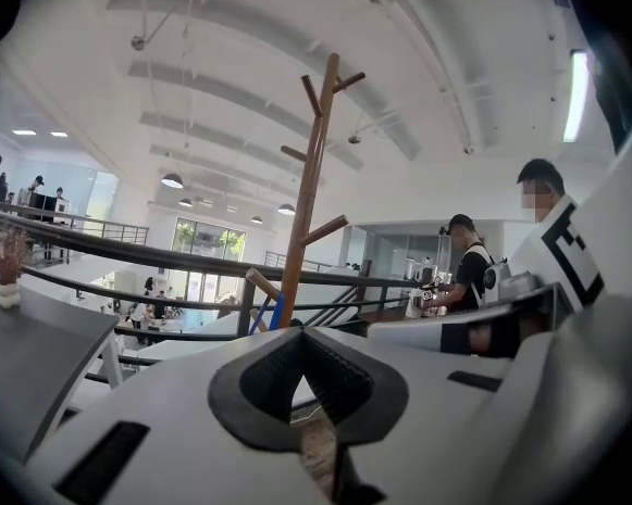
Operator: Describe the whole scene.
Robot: A wooden stand with angled pegs rises in front of the gripper, next to a dark railing overlooking a lower area. On the right, a person in a cap works at a counter with machines, and another person is closer to the camera. The room has a high white ceiling, hanging lamps and large windows, with more people in the distance.
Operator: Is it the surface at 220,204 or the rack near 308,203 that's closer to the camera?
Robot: rack near 308,203
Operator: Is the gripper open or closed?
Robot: It looks closed at the tips.
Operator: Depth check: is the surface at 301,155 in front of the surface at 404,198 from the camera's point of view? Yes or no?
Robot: Yes
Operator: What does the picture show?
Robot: A gripper's view of a wooden coat stand beside a dark railing in a bright, white indoor space with people in it.
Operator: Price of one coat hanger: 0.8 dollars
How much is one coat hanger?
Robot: One coat hanger costs 0.8 dollars.
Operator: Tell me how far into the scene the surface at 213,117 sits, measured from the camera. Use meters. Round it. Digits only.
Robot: 2.4
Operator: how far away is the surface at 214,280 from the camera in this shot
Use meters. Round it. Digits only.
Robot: 5.9
